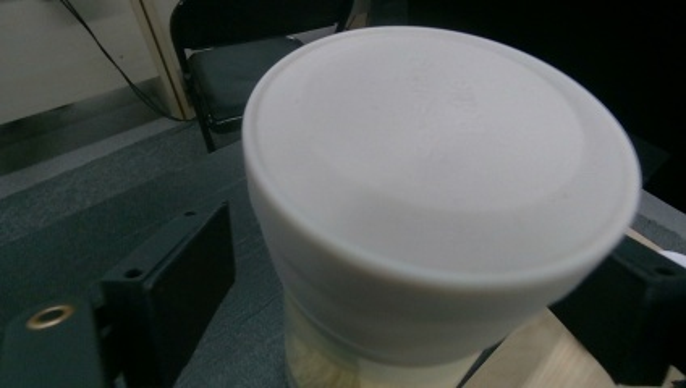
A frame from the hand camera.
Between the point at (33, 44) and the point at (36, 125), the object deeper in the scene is the point at (36, 125).
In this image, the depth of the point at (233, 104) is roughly 993 millimeters.
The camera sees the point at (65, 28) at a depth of 1166 millimeters.
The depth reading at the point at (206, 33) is 860 millimeters.
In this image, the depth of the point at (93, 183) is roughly 1326 millimeters.
